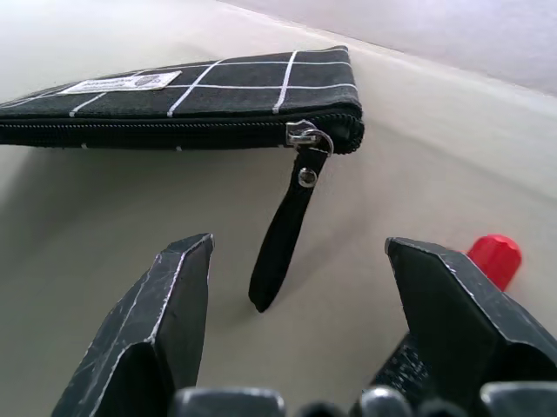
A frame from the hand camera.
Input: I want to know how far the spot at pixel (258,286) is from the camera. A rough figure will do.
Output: 13cm
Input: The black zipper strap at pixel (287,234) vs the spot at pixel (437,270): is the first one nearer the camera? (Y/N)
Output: N
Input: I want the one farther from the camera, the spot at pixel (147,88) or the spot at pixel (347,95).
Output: the spot at pixel (147,88)
